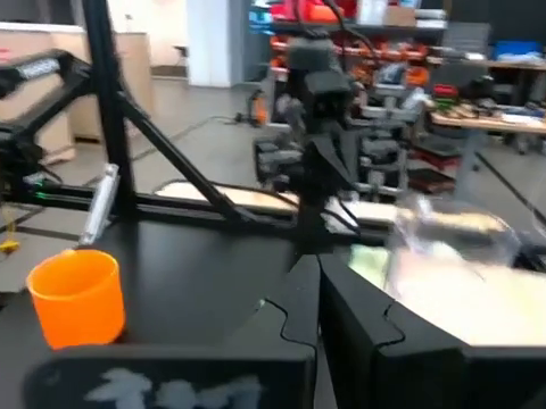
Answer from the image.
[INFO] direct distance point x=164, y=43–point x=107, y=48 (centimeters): 519
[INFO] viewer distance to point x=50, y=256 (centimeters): 213
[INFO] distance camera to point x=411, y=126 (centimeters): 221
